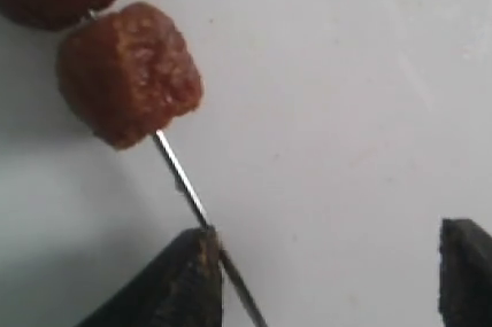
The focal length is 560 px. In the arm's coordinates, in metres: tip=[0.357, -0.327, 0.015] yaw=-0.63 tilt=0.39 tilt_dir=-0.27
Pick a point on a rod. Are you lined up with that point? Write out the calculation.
Rod: at (185, 189)
Spot straight below the gripper: (290, 220)
Error right in the picture ≈ -0.025 m
Error up in the picture ≈ 0.012 m
Picture right, in the arm's axes = (cos(yaw), sin(yaw)) = (cos(-0.63), sin(-0.63)) = (0.808, -0.589)
Picture up, in the arm's axes = (-sin(yaw), cos(yaw)) = (0.589, 0.808)
Move = error right · picture right + error up · picture up = -0.025 · (0.808, -0.589) + 0.012 · (0.589, 0.808) = (-0.013, 0.024) m
Goal = tip + move = (0.357, -0.327) + (-0.013, 0.024) = (0.344, -0.303) m
Length of the move = √((-0.013)² + 0.024²) = 0.027 m
Lined up (within 0.02 m)? 0.027 ≥ 0.02, so no
